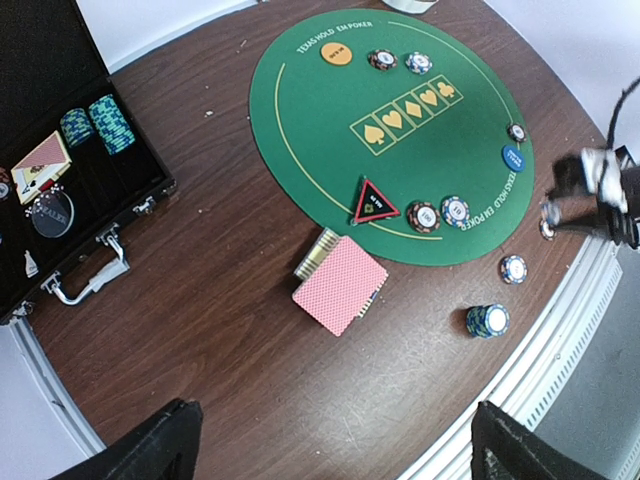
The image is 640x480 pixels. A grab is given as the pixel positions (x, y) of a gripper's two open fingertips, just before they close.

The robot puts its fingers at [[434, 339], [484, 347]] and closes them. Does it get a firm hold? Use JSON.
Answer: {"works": false, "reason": "slips"}

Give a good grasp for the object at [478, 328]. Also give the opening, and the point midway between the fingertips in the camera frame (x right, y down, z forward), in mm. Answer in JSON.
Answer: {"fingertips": [[481, 298], [483, 345]], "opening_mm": 62, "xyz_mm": [203, 94, 404]}

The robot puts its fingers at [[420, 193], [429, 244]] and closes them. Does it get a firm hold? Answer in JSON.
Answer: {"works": true}

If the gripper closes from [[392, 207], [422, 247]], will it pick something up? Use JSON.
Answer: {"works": false, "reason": "slips"}

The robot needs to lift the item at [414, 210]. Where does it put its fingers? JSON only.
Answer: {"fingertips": [[407, 198], [434, 238]]}

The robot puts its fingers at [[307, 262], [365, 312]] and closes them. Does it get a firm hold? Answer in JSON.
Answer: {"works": true}

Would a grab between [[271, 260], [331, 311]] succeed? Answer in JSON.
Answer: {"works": false, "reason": "finger_hits_object"}

